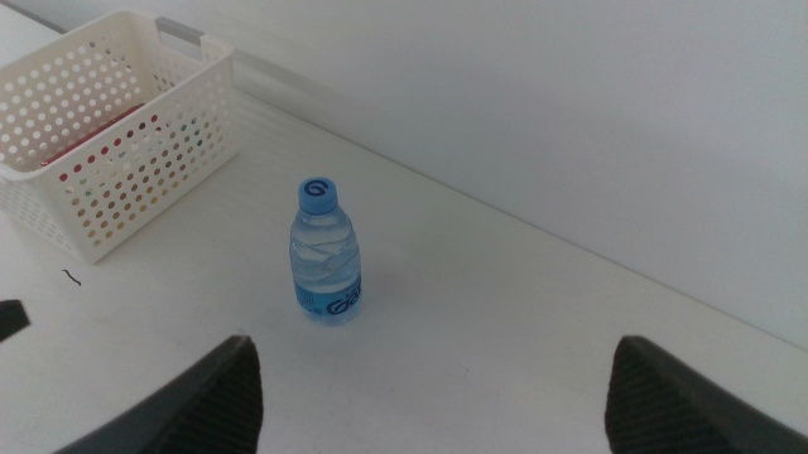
Q1. Say the white perforated plastic dustbin is blown rightward. Does it drift toward the edge or the middle of the image?
A. the middle
B. the edge
A1. A

Q2. Splitting the image with a vertical line between the white perforated plastic dustbin and the bottle located at (323, 247), is the bottle located at (323, 247) in the right or left part?
A. left
B. right
A2. B

